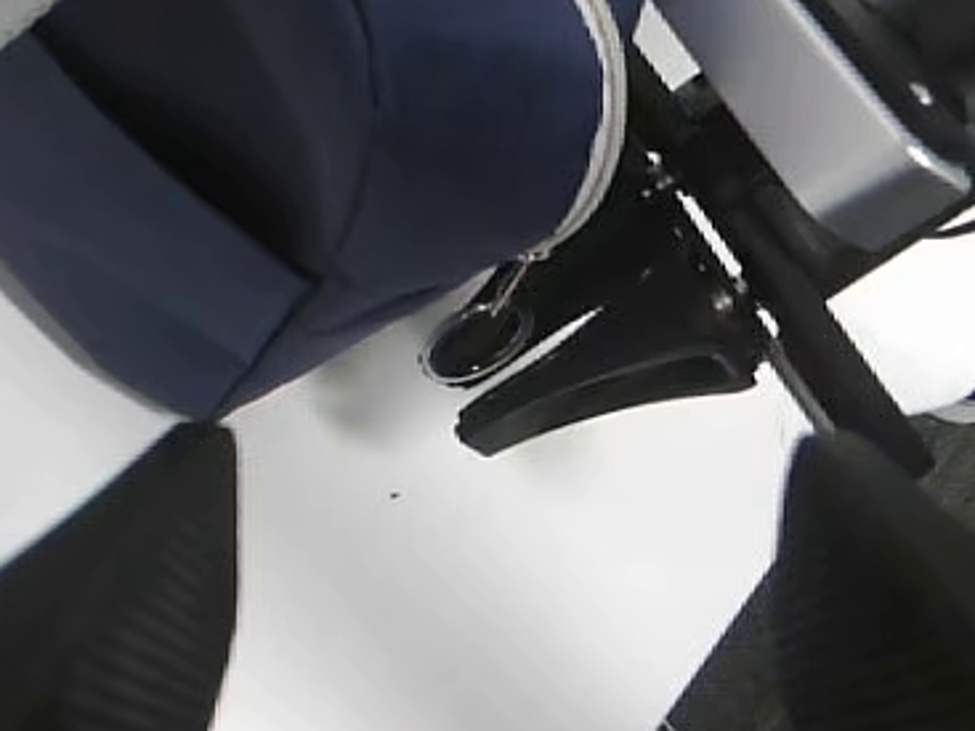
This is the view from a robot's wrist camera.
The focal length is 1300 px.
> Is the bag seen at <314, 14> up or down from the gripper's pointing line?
Up.
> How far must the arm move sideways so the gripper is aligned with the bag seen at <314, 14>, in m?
Left: 0.03 metres.
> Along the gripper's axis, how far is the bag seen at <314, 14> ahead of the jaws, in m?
0.09 metres.
